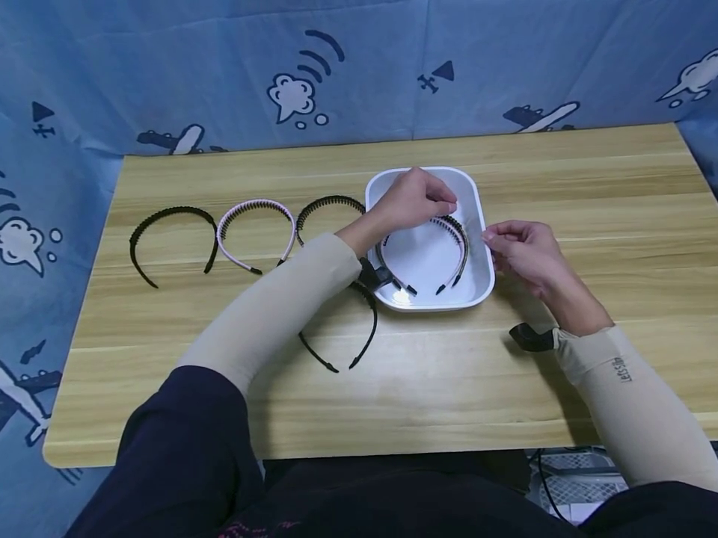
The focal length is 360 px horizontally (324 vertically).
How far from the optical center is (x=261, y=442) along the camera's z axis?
453 mm

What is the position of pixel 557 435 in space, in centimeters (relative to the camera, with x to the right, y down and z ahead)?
(24.9, 23.1, 44.3)

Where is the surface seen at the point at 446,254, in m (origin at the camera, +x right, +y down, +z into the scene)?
(0.134, -0.024, 0.546)

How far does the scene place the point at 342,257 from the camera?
0.388 m

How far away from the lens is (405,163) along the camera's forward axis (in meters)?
0.634

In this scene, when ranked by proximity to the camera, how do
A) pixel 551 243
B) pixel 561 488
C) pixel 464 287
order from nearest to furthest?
pixel 551 243 < pixel 464 287 < pixel 561 488

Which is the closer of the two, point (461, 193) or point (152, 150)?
point (461, 193)

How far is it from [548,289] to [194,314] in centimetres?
48.5

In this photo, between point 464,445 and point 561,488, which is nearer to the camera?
point 464,445

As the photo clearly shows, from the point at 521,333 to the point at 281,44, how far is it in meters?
0.527

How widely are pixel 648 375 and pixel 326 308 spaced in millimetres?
387

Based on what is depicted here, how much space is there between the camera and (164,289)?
0.555 meters

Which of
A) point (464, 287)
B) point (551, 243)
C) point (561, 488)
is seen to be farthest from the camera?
point (561, 488)

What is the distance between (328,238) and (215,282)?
0.856ft

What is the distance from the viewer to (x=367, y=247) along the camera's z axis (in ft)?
1.352

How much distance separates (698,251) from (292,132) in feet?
2.187

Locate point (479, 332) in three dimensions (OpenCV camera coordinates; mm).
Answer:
(171, 99, 502)

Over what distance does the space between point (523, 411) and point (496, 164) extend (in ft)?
1.433

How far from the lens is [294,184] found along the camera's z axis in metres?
0.617

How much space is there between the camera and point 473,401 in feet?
1.518

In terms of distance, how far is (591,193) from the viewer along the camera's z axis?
0.575 m

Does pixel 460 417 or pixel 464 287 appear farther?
pixel 464 287

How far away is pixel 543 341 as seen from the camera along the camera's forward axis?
1.393 feet
